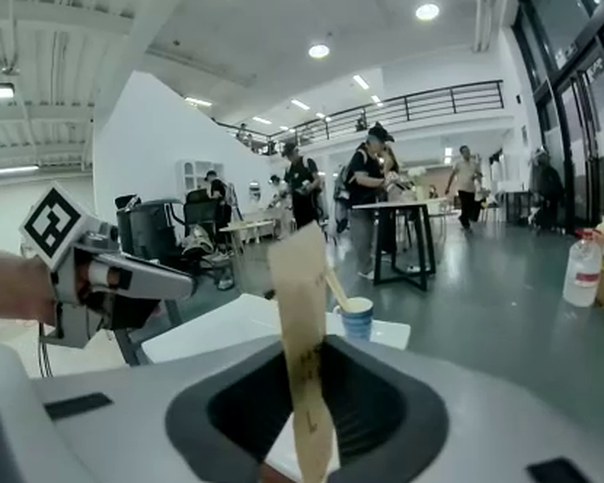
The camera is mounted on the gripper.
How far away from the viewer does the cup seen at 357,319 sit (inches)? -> 17.5 in
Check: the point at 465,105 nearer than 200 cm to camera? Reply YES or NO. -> NO
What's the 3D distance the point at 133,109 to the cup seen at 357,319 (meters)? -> 4.221 m
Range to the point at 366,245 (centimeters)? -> 203.3 cm
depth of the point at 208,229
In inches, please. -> 99.8 in
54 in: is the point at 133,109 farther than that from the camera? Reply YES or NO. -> YES
